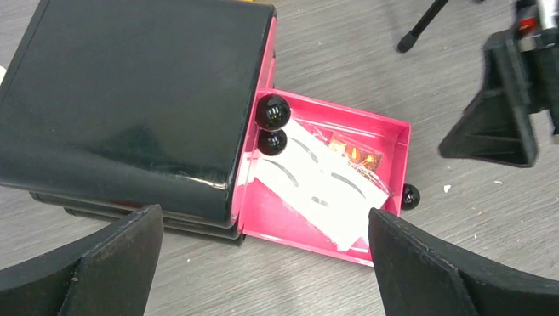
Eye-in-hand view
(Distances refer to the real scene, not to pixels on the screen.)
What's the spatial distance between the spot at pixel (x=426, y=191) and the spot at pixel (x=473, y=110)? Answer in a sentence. The direct distance between the spot at pixel (x=426, y=191) and the spot at pixel (x=473, y=110) works out to 17.6 cm.
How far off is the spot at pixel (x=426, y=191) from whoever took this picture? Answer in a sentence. Along the camera's viewing axis, the spot at pixel (x=426, y=191) is 44.4 cm out.
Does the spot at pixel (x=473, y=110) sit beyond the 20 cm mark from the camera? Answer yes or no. Yes
